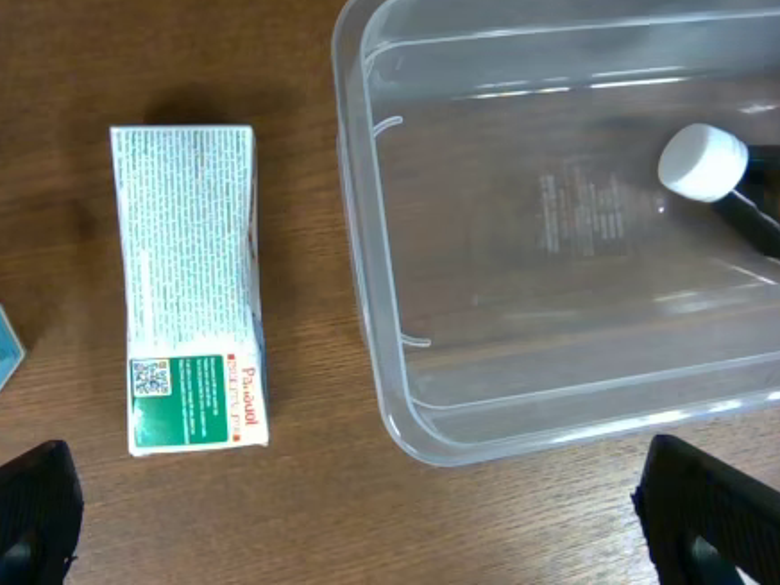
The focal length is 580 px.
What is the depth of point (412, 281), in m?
0.255
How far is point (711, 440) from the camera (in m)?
0.280
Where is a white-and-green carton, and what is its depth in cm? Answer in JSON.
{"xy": [181, 165], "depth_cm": 20.9}
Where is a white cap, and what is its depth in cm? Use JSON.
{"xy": [703, 163], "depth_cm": 24.4}
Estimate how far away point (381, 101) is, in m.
0.254
